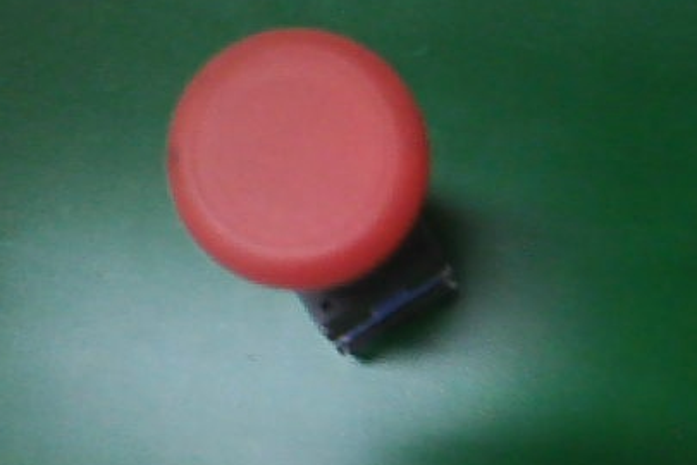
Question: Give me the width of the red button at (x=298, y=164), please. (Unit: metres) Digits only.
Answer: 0.036

